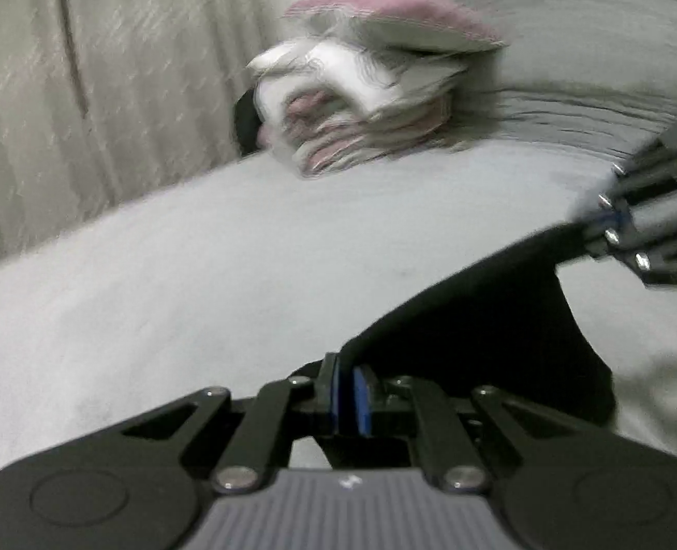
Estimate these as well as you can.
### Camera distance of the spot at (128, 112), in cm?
190.1

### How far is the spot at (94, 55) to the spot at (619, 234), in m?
2.530

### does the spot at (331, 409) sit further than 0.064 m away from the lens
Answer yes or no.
yes

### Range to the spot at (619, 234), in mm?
181

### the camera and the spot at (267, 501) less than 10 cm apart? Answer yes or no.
yes

